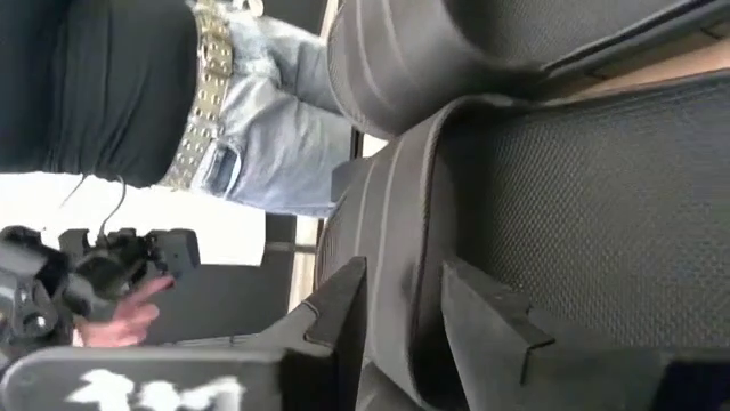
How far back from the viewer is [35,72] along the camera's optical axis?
0.461 metres

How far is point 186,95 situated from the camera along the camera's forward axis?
0.560 m

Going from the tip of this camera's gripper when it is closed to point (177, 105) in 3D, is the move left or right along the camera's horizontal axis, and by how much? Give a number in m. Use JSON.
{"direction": "left", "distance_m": 0.295}

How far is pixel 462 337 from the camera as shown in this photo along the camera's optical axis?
8.6 cm

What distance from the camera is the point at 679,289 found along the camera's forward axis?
0.092 metres

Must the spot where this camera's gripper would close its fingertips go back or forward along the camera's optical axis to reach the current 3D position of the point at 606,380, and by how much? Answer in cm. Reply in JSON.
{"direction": "back", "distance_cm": 6.7}

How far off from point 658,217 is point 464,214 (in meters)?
0.057

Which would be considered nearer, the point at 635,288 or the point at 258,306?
the point at 635,288

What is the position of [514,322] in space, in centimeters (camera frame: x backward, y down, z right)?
(-6.5, 2.0, 2.6)

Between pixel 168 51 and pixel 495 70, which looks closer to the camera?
pixel 495 70

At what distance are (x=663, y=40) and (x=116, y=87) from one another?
1.991 ft

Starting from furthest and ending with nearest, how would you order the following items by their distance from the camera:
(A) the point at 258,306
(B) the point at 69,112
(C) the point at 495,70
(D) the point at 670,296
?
(A) the point at 258,306, (B) the point at 69,112, (C) the point at 495,70, (D) the point at 670,296

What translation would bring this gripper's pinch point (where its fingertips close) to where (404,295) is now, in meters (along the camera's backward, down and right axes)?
(-0.015, 0.011, 0.002)

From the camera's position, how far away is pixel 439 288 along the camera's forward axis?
122 millimetres

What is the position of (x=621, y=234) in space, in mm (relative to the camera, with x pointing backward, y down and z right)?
(-104, 8, 72)

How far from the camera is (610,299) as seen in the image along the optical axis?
104 millimetres

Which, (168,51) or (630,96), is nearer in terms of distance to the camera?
(630,96)

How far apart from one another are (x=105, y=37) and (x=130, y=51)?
3.2cm

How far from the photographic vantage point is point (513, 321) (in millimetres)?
66

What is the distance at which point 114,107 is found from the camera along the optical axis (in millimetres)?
520

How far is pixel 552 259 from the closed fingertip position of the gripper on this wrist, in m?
0.050

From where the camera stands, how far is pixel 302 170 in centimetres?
68.3

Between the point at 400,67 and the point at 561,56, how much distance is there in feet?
0.193

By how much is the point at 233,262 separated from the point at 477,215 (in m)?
1.974

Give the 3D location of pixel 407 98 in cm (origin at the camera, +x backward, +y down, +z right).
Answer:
(-16.0, -4.7, 1.8)

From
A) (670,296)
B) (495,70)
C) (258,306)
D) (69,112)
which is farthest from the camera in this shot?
(258,306)

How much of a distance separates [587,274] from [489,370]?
2.28 inches
